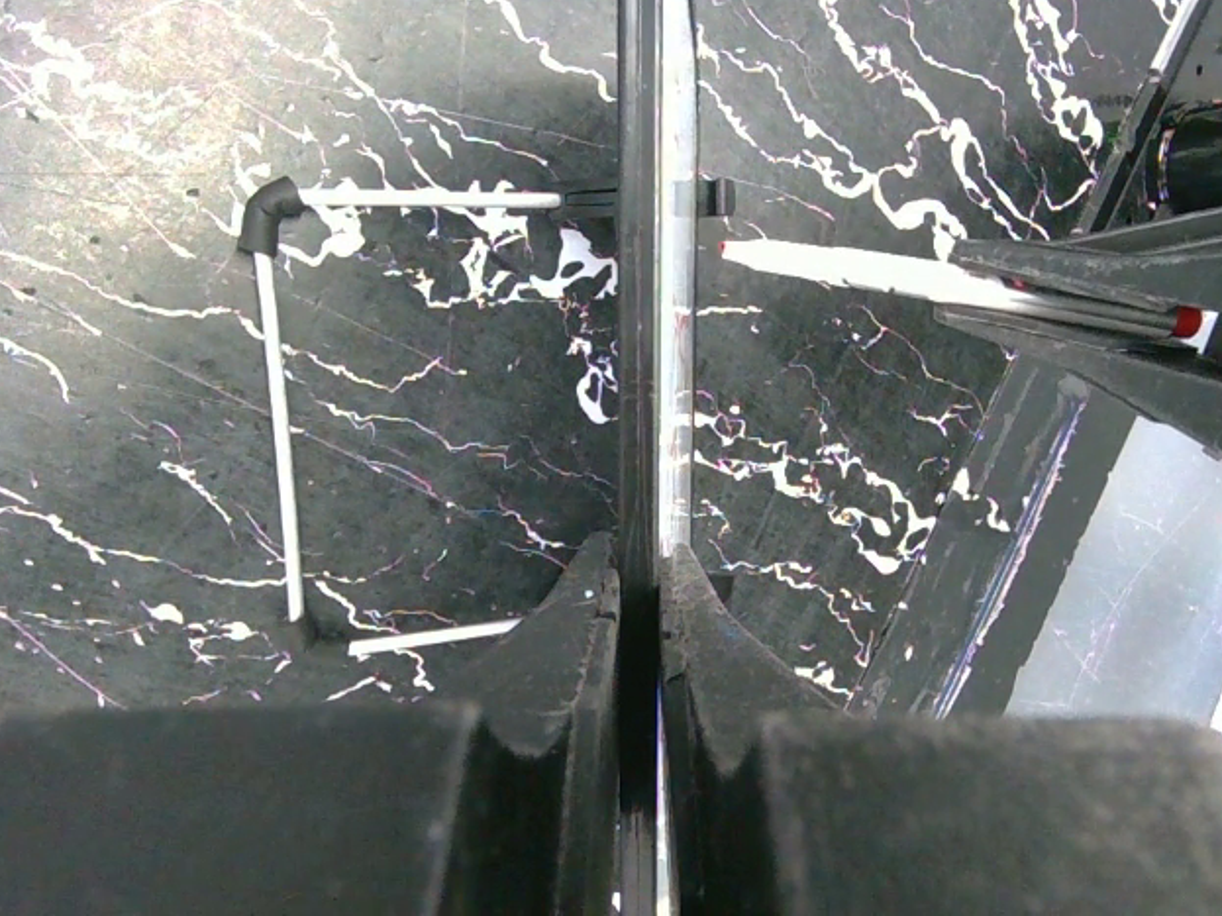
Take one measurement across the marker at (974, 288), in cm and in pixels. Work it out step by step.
Physical size: about 12.1 cm
Edge pixels: (726, 243), (1197, 330)
Size in pixels = sqrt((1197 - 726)^2 + (330 - 243)^2) = 479 px
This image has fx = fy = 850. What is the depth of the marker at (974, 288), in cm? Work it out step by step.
Depth = focal length * physical size / size in pixels = 850 * 12.1 / 479 = 21.5 cm
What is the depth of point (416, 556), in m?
0.303
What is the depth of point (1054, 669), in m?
0.516
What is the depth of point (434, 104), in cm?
27.9
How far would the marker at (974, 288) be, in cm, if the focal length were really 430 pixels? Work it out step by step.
Depth = focal length * physical size / size in pixels = 430 * 12.1 / 479 = 10.9 cm
